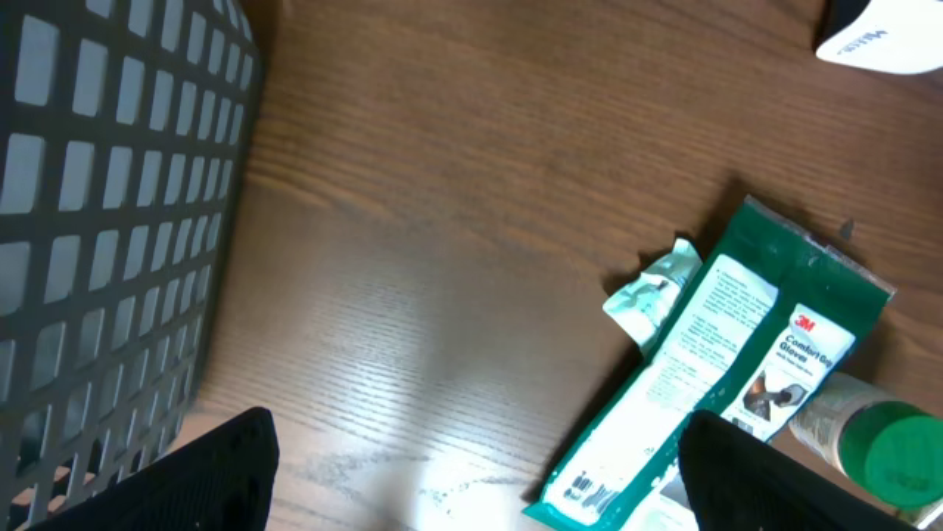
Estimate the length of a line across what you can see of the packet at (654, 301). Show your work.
Physical size ≈ 7.7 cm
Edge pixels: (624, 329), (700, 260)
Apparent size = sqrt((700 - 624)^2 + (329 - 260)^2) = 103 px
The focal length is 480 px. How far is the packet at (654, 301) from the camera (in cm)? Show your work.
Distance = focal length * physical size / apparent size = 480 * 7.7 / 103 = 35.9 cm
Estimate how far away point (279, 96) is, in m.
0.35
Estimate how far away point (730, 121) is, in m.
0.36
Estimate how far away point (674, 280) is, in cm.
35.5
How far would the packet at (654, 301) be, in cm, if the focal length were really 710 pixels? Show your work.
Distance = focal length * physical size / apparent size = 710 * 7.7 / 103 = 53.1 cm
